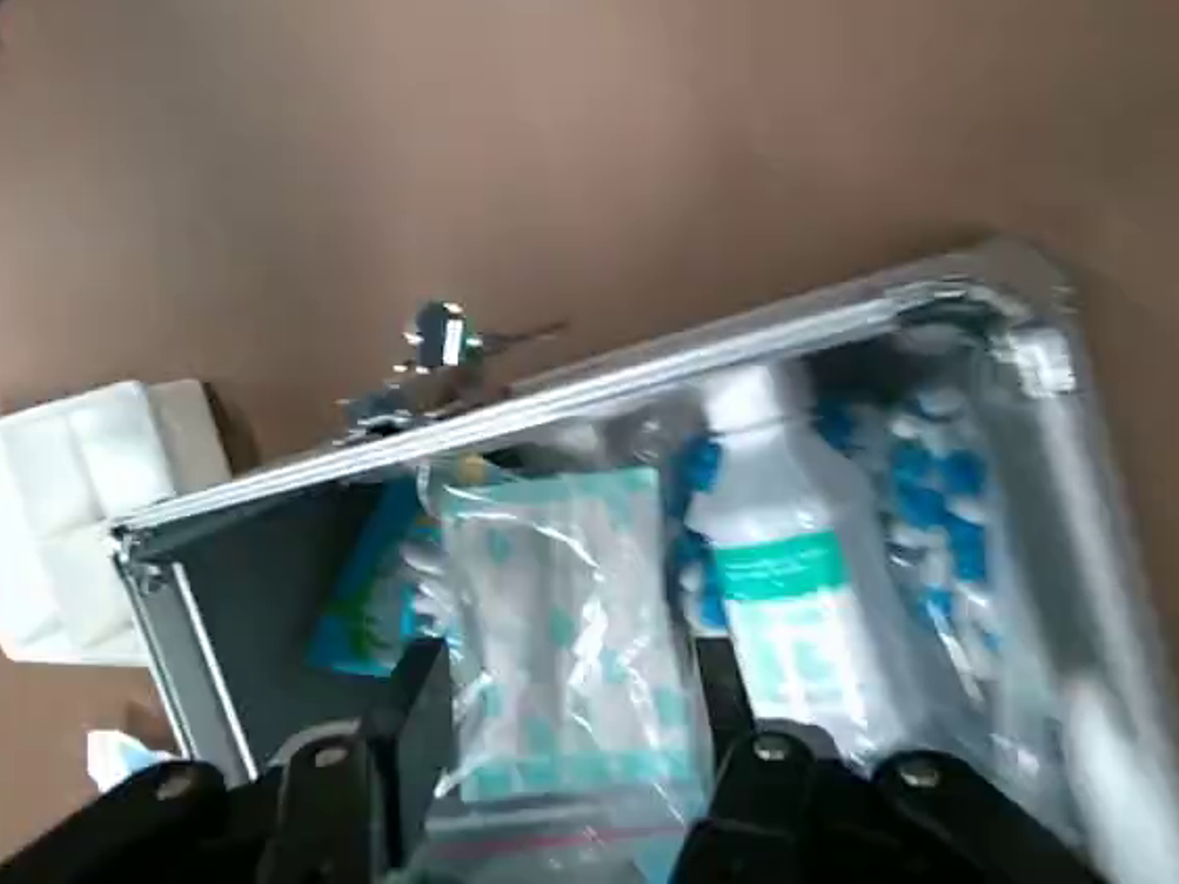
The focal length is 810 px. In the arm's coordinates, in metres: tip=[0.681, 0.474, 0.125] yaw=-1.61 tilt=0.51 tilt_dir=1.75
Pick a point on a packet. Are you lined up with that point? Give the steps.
Packet: pixel (555, 653)
Spot straight below the gripper: (705, 548)
Offset right in the picture: about -0.041 m
Offset up in the picture: about -0.037 m
Picture right, in the arm's axes = (cos(yaw), sin(yaw)) = (cos(-1.61), sin(-1.61)) = (-0.039, -0.999)
Picture up, in the arm's axes = (-sin(yaw), cos(yaw)) = (0.999, -0.039)
Move = offset right * picture right + offset up * picture up = -0.041 * (-0.039, -0.999) + (-0.037) * (0.999, -0.039) = (-0.035, 0.042) m
New position = tip + move = (0.681, 0.474) + (-0.035, 0.042) = (0.646, 0.516) m
Length of the move = sqrt((-0.035)^2 + 0.042^2) = 0.055 m
Lined up (within 0.02 m)? 0.055 >= 0.02, so no
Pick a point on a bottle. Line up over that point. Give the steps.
Bottle: pixel (778, 582)
Spot straight below the gripper: (705, 548)
Offset right in the picture: about 0.021 m
Offset up in the picture: about -0.003 m
Picture right, in the arm's axes = (cos(yaw), sin(yaw)) = (cos(-1.61), sin(-1.61)) = (-0.039, -0.999)
Picture up, in the arm's axes = (-sin(yaw), cos(yaw)) = (0.999, -0.039)
Move = offset right * picture right + offset up * picture up = 0.021 * (-0.039, -0.999) + (-0.003) * (0.999, -0.039) = (-0.004, -0.021) m
New position = tip + move = (0.681, 0.474) + (-0.004, -0.021) = (0.677, 0.453) m
Length of the move = sqrt((-0.004)^2 + (-0.021)^2) = 0.021 m
Lined up already (within 0.02 m)? 0.021 >= 0.02, so no
